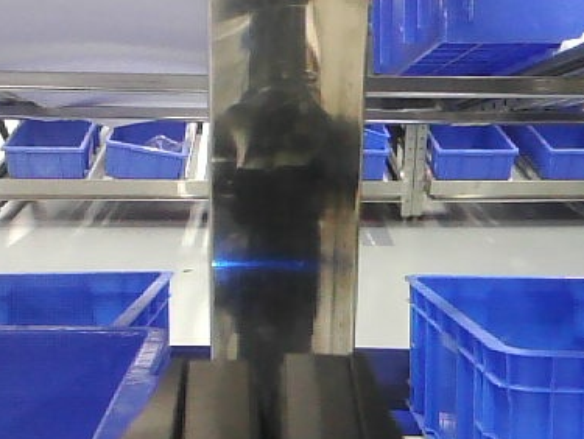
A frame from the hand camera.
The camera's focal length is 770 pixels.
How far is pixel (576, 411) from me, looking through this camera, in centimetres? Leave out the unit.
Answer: 56.1
